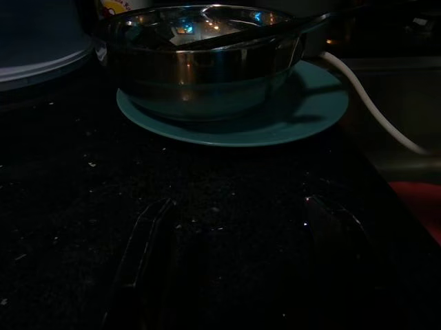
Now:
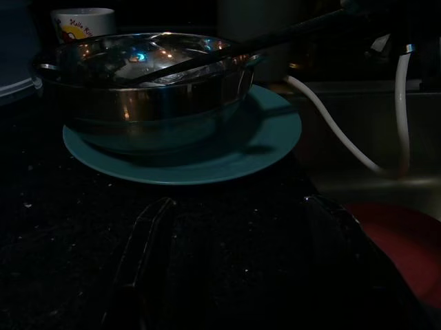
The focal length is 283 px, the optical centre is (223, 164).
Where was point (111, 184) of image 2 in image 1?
[166, 148]
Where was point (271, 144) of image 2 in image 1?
[318, 113]
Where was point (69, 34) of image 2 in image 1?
[109, 9]
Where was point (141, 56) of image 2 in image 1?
[189, 27]
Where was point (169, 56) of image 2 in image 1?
[216, 27]
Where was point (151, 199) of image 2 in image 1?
[205, 162]
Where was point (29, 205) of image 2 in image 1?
[94, 165]
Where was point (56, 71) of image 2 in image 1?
[115, 40]
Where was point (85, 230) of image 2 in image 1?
[148, 187]
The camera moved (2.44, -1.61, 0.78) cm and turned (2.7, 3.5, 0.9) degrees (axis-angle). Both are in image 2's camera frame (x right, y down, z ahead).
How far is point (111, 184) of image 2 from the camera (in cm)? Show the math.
Same point in image 1: (166, 148)
Lens distortion: small
With the camera's turn undone = (166, 148) rotated by (-2.7, -3.5, -0.9) degrees = (148, 162)
Shift in x = 148 - 111 = 37 px
Pixels from centre = 148 - 223 = -75 px
Depth = (focal length * move right - pixels from centre * move ahead) / shift = (283 * 2.44 - (-75) * 0.78) / 37 = (690.52 - (-58.5)) / 37 = 749.02 / 37 = 20.2 cm
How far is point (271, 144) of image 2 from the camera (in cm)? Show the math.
Same point in image 1: (318, 113)
Lens distortion: small
With the camera's turn undone = (318, 113) rotated by (-2.7, -3.5, -0.9) degrees = (298, 126)
Shift in x = 298 - 271 = 27 px
Pixels from centre = 298 - 223 = 75 px
Depth = (focal length * move right - pixels from centre * move ahead) / shift = (283 * 2.44 - 75 * 0.78) / 27 = (690.52 - 58.5) / 27 = 632.02 / 27 = 23.4 cm
